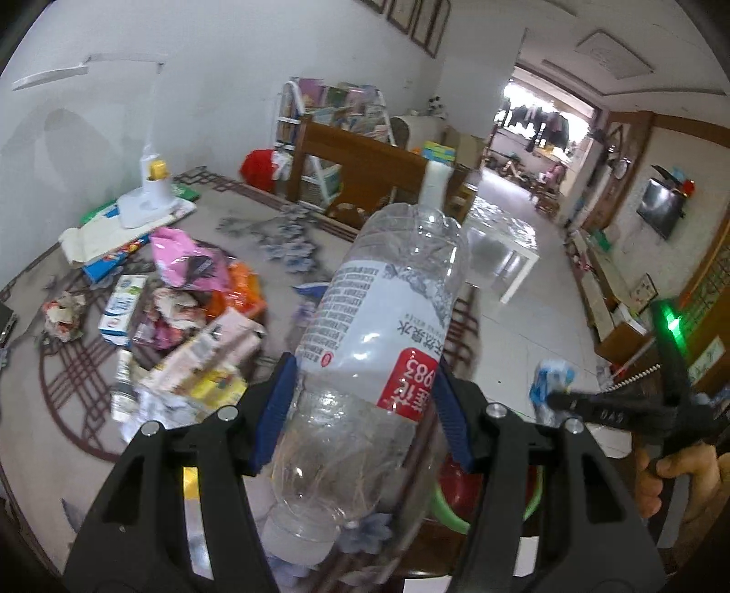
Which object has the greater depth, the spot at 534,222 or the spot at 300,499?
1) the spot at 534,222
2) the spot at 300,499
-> 1
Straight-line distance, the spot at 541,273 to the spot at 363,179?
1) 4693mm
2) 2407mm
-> 2
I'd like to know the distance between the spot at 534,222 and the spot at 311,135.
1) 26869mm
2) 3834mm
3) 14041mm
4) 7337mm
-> 2
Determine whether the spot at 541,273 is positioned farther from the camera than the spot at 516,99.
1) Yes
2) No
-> 2
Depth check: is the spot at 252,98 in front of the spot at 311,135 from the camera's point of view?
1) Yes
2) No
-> 2
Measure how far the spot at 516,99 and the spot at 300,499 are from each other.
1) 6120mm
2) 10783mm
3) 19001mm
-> 1
